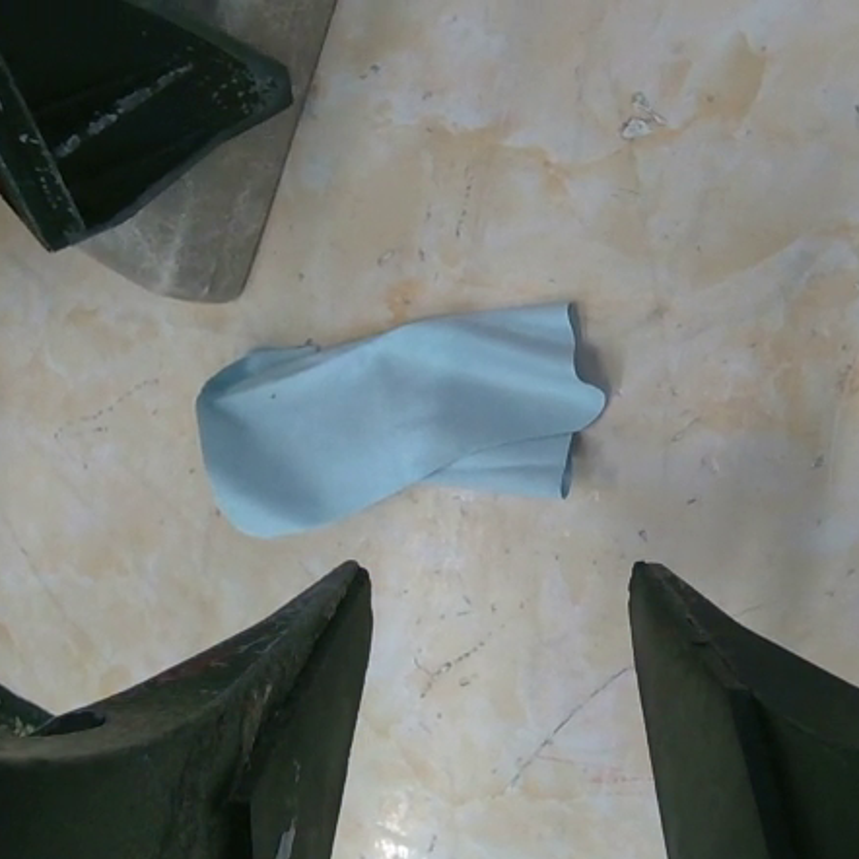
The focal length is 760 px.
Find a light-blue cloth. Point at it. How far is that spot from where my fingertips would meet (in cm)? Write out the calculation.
Where the fingertips would meet: at (503, 576), depth ≈ 14.9 cm
Light-blue cloth: at (469, 399), depth ≈ 22.6 cm
Ahead = object depth - fingertip depth = 22.6 - 14.9 = 7.7 cm
Right of the fingertips ≈ -1.2 cm
Down from the fingertips ≈ -4.2 cm
Distance = √(ahead² + right² + down²) = √(7.7² + (-1.2)² + (-4.2)²) = 8.9 cm
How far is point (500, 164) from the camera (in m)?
0.221
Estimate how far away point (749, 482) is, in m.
0.200
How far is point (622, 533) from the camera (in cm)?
21.6
